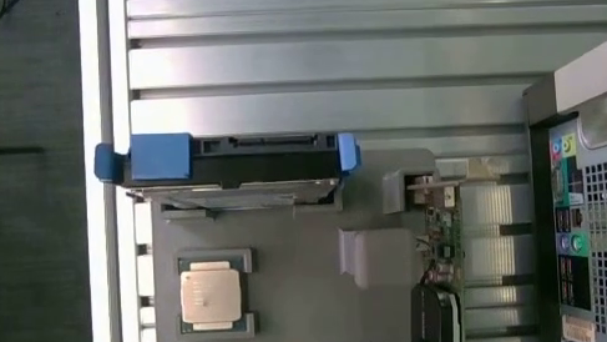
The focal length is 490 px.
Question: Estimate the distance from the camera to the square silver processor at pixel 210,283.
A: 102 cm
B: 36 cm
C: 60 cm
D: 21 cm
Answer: B

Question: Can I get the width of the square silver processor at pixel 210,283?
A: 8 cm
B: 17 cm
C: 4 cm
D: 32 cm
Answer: C

